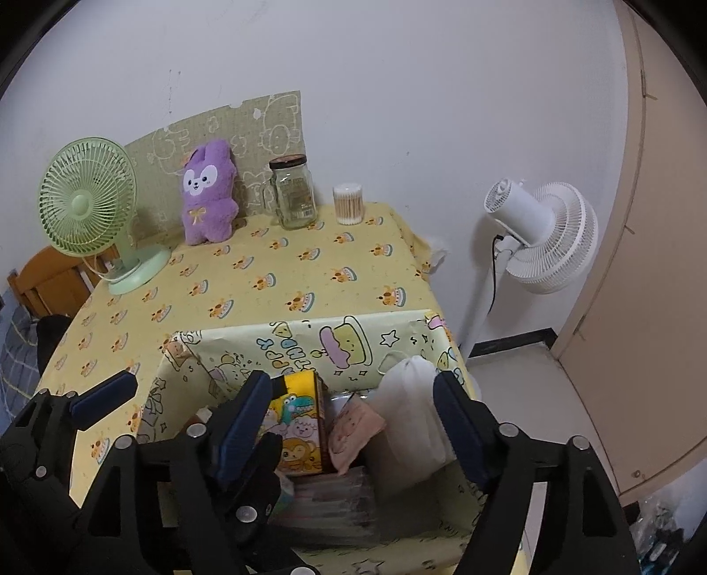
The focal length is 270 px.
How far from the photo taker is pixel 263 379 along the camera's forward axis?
0.344 ft

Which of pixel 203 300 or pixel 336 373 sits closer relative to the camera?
pixel 336 373

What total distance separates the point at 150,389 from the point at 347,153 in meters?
0.581

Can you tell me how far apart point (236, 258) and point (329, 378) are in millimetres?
345

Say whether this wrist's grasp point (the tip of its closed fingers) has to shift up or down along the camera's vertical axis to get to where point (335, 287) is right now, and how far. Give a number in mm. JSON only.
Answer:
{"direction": "up", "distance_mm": 60}

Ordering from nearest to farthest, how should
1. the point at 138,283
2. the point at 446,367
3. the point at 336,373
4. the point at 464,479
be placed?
the point at 464,479, the point at 446,367, the point at 336,373, the point at 138,283

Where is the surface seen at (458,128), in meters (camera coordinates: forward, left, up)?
(0.514, -0.254, 0.420)

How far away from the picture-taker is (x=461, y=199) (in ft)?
2.093

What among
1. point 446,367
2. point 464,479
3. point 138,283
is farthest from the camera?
point 138,283

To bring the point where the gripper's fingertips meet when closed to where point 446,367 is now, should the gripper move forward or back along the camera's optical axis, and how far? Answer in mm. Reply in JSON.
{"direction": "forward", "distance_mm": 22}

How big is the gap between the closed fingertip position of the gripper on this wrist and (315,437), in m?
0.061

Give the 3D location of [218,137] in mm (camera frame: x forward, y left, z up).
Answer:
(475, 300, 377)

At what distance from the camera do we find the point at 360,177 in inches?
23.05

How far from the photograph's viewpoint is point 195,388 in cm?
18.2

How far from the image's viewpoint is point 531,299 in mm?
931

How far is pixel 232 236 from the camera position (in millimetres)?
534

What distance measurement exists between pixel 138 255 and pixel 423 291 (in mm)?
597

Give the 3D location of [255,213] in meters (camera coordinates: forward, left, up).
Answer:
(0.613, 0.236, 0.224)

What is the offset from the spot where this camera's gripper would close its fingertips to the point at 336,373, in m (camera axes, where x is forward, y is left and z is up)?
(0.076, 0.012, -0.016)

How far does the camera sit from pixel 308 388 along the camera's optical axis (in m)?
0.184

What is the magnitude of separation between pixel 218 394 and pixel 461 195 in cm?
68.8

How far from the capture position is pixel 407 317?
7.22 inches

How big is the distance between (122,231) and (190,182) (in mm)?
181

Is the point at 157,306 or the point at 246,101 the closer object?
the point at 157,306

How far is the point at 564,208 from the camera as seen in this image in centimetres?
44.9

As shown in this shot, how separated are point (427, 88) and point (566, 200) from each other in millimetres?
404

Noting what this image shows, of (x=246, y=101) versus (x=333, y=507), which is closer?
(x=333, y=507)
